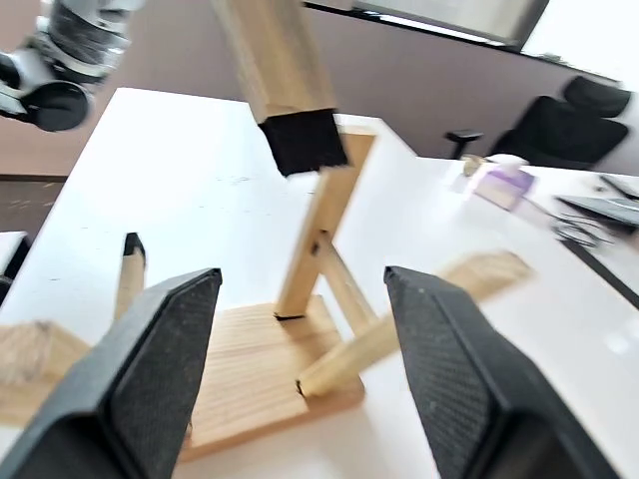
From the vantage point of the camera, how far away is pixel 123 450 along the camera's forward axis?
0.179 ft

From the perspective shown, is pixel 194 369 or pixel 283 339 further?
pixel 283 339

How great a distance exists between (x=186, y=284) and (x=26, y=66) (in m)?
0.382

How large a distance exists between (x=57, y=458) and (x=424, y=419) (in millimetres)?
74

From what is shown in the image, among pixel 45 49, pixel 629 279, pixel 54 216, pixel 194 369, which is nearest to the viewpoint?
pixel 194 369

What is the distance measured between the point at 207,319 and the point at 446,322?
66 millimetres

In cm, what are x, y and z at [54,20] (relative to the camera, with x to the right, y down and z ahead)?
(-24.8, -22.5, 27.8)

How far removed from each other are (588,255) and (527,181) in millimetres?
200

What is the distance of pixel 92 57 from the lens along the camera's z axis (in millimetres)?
306

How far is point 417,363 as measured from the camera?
7.8 centimetres

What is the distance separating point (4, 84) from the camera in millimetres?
288

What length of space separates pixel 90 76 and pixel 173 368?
0.391 meters

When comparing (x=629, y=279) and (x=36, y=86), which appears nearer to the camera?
(x=36, y=86)

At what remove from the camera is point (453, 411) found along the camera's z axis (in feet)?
0.200

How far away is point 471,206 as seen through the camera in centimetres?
67.0

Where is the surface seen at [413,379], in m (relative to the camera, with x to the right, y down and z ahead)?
(0.026, 0.033, 0.081)

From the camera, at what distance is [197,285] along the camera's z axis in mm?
83

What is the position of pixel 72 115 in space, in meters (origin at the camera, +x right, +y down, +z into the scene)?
(-0.271, -0.158, 0.337)

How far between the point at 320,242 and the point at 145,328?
226 millimetres

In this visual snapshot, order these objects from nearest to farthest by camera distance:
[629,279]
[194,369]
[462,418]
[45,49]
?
1. [462,418]
2. [194,369]
3. [45,49]
4. [629,279]

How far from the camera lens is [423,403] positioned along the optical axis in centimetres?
7.5

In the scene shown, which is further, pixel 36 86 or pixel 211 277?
pixel 36 86

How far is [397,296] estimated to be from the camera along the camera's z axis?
92 millimetres
